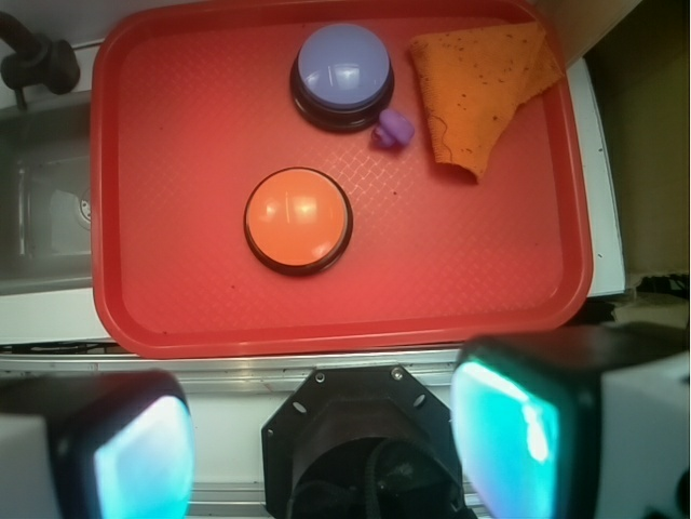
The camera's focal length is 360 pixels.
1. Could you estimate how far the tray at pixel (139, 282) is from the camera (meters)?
Close to 0.295m.
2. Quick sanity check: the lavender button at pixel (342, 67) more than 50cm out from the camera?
no
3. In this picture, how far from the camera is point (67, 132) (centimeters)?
I'd say 30.5cm.
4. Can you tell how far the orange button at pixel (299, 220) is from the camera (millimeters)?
Around 270mm.
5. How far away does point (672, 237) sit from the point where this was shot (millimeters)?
Maybe 259mm.
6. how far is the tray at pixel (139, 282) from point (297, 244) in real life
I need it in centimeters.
Straight line: 14.1cm.
